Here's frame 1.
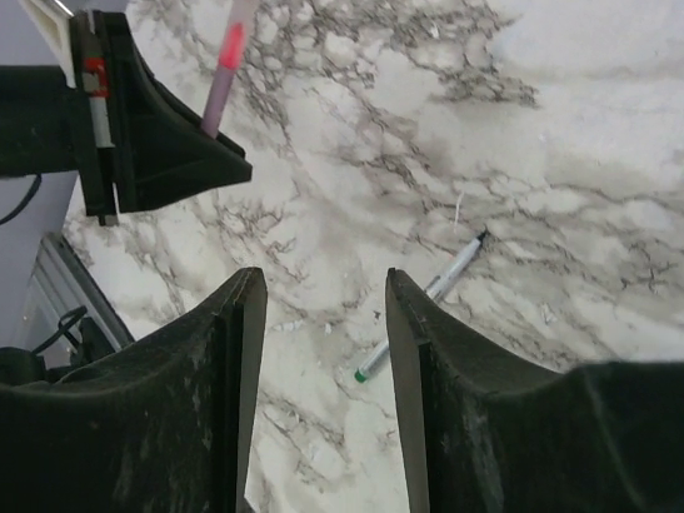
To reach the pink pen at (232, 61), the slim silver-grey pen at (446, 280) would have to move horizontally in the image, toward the left.
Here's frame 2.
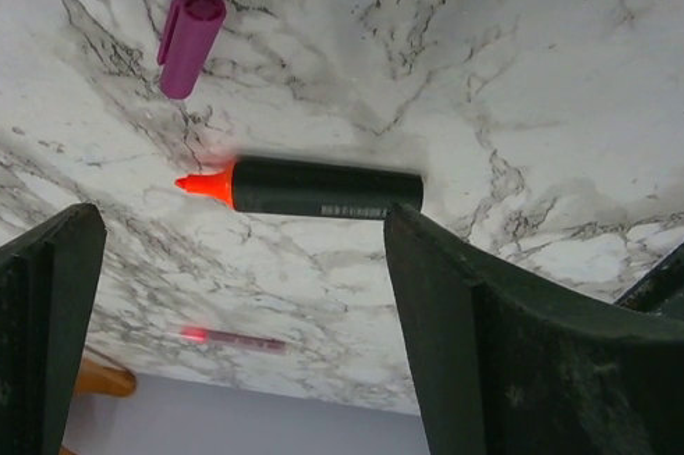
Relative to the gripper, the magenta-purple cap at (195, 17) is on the left.
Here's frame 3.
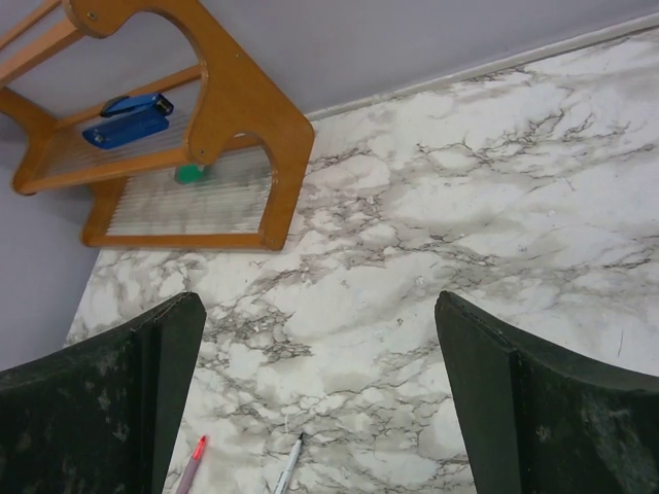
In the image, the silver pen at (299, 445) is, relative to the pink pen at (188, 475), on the right.
